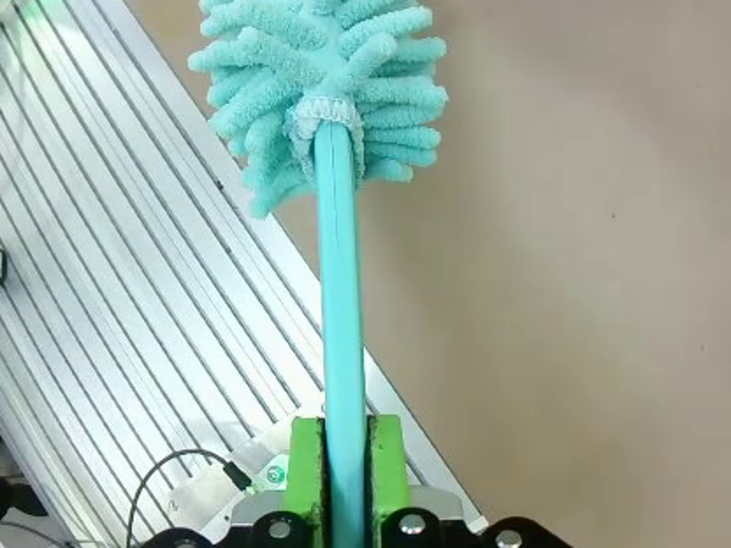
### what is distance of pixel column 332, row 536 to the camera
Give it in inches. No need to be exact.
5 inches

### Please determine how far apart pixel column 396, row 90 and pixel column 252, row 285 are. Give it in inches. No need to be exact.
17 inches

### Need depth of pixel column 252, row 285 from the camera. Give it in inches. No need to be exact.
23 inches

### What's the depth of pixel column 396, row 90 in this frame in inches? No need to be exact.
6 inches

